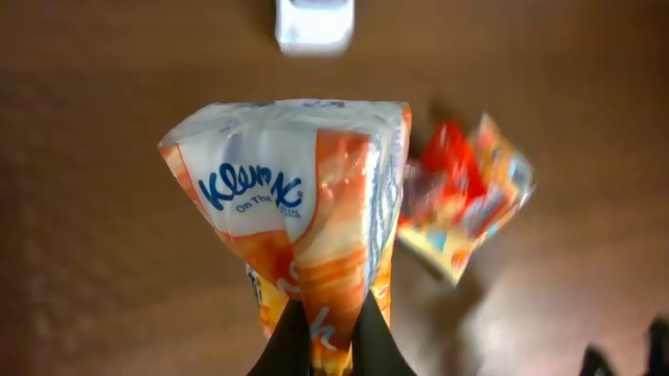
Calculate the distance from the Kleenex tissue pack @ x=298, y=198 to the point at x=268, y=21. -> 44.2 cm
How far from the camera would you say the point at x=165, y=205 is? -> 39.8 cm
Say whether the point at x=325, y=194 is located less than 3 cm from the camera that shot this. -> no
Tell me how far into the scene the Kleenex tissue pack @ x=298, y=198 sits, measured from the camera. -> 7.1 cm
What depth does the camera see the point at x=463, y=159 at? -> 44.9 cm
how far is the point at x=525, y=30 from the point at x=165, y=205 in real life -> 62.7 cm
